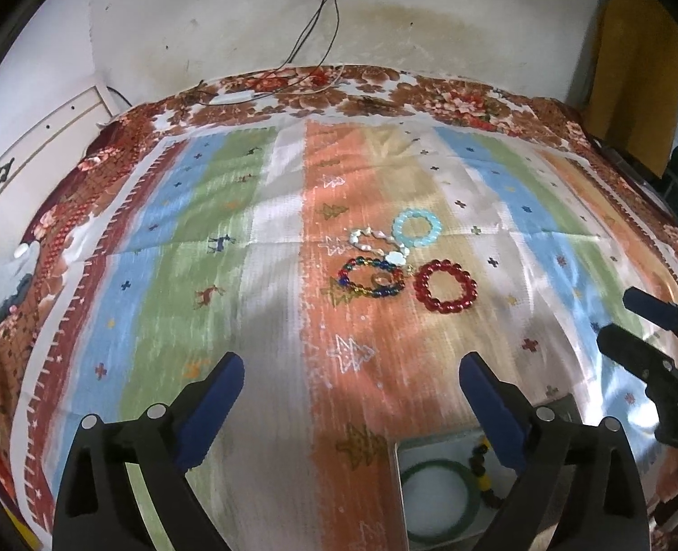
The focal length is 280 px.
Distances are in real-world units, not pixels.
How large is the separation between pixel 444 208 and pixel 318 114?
0.45m

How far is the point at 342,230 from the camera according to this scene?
336 mm

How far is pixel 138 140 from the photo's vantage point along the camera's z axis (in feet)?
1.90

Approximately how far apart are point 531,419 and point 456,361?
17.8 centimetres

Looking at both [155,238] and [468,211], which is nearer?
[155,238]

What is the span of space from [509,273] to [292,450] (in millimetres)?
301

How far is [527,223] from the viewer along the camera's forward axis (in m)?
0.36

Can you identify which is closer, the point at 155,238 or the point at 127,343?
the point at 127,343

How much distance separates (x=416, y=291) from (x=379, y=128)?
1.451ft

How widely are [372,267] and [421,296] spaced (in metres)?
0.06

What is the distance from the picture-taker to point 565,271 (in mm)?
300

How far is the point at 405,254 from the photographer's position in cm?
31.1

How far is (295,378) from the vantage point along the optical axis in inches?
8.42

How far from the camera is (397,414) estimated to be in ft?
0.65

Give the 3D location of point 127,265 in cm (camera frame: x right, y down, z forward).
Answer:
(-28.8, -1.5, 29.4)

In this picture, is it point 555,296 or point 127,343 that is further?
point 555,296

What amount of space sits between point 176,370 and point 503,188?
54.9 centimetres

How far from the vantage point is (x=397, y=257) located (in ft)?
1.01

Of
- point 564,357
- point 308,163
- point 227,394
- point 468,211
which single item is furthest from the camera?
point 308,163

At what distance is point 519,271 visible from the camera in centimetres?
29.4

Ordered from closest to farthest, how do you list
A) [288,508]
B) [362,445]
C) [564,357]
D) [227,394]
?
[227,394] → [288,508] → [362,445] → [564,357]

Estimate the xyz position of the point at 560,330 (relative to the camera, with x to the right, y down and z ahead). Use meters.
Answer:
(0.252, 0.062, 0.235)

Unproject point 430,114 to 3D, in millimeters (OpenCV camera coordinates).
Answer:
(250, -455, 650)
